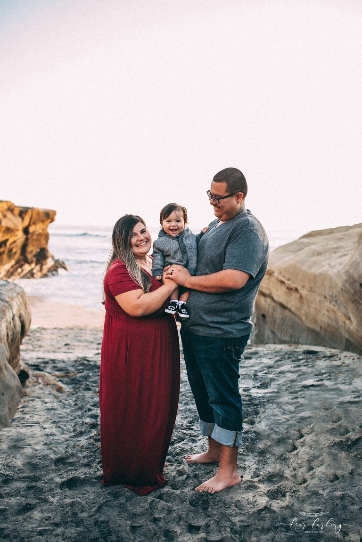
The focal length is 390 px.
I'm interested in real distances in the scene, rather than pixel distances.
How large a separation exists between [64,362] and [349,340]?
13.1 ft

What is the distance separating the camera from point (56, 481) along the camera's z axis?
2.83 metres

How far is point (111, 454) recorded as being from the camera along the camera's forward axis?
2.73 metres

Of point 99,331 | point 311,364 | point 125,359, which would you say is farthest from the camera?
point 99,331

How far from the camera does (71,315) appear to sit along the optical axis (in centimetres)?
1121

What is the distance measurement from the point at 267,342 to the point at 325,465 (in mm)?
3942

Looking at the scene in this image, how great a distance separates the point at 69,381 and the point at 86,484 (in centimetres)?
230

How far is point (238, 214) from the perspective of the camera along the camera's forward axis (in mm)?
2707

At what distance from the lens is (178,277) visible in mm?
2699

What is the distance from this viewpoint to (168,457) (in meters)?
3.19

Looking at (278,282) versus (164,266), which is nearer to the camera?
(164,266)

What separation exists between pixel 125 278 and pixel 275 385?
258 centimetres

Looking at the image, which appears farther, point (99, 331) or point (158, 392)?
point (99, 331)

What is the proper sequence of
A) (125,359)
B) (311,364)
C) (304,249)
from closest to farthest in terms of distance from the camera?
(125,359), (311,364), (304,249)

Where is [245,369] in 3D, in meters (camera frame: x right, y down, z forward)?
(0.85, 1.30, 5.12)

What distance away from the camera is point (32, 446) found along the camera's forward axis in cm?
332

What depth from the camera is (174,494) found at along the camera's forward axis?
2652 mm

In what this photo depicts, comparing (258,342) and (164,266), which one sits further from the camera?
(258,342)

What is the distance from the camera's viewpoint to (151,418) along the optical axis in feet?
8.89

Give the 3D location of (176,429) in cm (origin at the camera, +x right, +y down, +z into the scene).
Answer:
(-4, 150, 368)

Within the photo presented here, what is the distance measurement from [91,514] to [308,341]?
161 inches

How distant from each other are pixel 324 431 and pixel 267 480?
2.33ft

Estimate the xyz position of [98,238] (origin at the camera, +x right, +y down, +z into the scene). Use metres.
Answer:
(-10.63, -4.20, 50.28)
